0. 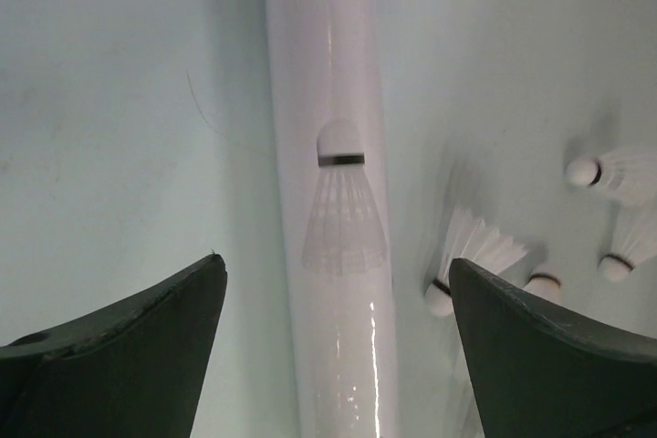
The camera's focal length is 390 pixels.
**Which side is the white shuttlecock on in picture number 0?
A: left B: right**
B

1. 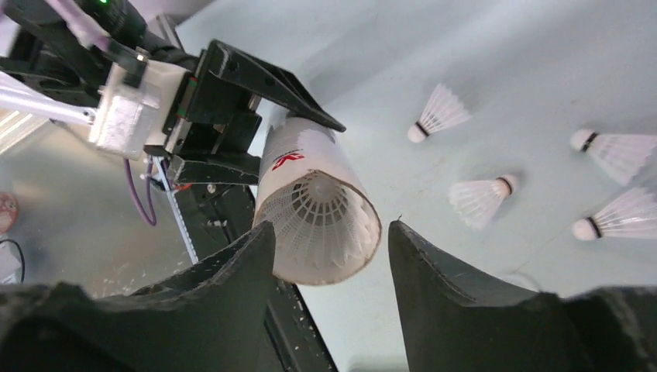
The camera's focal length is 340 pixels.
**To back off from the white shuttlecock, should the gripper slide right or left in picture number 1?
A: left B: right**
A

